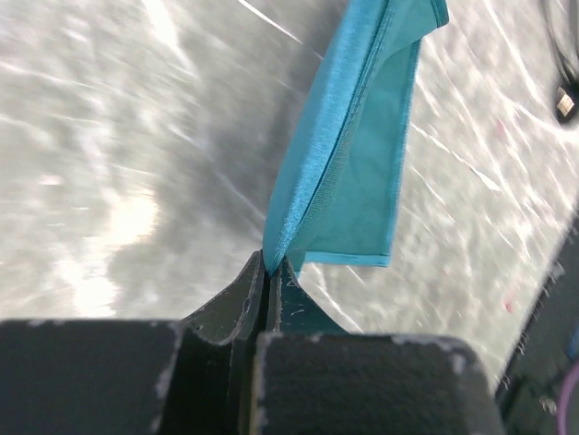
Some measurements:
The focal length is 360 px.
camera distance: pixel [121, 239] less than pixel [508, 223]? Yep.
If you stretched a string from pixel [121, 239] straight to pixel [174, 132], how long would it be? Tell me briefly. That's roughly 3.3 inches.
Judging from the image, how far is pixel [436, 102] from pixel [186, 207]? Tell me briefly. About 9.2 inches, straight-line.
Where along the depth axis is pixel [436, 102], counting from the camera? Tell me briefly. It's about 12.6 inches away.
